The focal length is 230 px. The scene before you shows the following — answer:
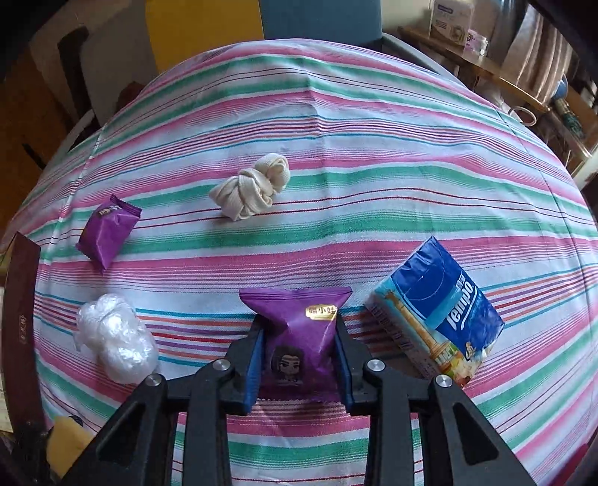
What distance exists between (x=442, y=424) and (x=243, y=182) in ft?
0.51

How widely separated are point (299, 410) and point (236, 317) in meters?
0.06

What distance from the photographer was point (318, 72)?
20.2 cm

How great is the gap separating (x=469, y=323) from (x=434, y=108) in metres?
0.26

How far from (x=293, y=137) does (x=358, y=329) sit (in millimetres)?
165

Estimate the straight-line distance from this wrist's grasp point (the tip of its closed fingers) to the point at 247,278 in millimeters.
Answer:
41

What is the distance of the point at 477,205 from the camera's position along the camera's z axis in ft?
0.48

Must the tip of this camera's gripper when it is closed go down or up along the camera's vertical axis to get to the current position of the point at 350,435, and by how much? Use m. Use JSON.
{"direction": "down", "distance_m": 0.058}

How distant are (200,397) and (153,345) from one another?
0.256 ft

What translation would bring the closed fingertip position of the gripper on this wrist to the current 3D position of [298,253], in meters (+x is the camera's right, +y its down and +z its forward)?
(0.000, -0.041, 0.012)

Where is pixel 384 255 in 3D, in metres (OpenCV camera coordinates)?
(0.054, -0.004, 0.136)

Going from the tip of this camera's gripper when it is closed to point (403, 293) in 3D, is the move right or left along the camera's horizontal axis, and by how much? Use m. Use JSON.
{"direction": "right", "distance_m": 0.051}

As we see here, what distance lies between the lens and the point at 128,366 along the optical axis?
9.4 cm

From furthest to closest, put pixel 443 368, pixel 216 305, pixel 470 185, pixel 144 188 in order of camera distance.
pixel 144 188
pixel 470 185
pixel 216 305
pixel 443 368

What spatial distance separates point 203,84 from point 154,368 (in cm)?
29.4

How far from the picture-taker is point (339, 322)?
10.6 centimetres

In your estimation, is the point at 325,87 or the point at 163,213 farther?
the point at 325,87

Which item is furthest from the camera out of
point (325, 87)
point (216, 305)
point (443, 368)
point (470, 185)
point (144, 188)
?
point (325, 87)

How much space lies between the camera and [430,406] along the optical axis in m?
0.06

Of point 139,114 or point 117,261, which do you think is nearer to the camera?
point 117,261

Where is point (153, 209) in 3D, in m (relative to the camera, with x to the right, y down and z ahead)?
(-0.124, -0.044, 0.167)

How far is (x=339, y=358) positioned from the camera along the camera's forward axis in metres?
0.09

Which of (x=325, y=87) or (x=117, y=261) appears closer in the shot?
(x=117, y=261)

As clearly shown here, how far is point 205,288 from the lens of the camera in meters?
0.14

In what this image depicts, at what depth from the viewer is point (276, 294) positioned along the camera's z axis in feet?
0.37

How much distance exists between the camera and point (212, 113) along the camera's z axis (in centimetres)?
20.0

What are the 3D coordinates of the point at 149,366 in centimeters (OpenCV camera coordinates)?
(-8.6, 6.2, 10.4)
